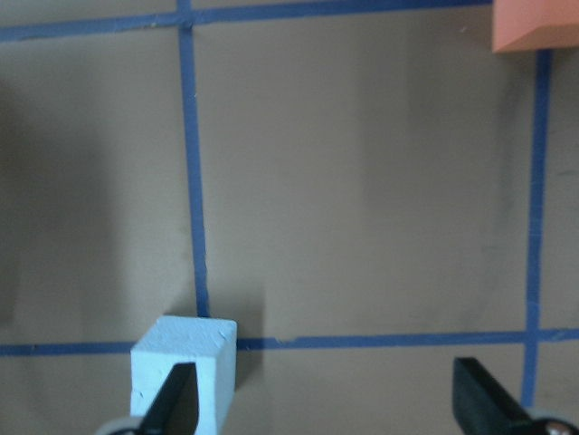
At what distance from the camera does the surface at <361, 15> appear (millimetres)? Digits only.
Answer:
282
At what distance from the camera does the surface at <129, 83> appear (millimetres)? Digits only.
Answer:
299
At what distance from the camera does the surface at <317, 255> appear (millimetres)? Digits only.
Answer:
310
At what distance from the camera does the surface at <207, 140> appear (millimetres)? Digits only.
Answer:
302
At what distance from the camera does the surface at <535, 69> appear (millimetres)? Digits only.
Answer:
281
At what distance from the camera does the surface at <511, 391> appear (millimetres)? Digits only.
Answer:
317
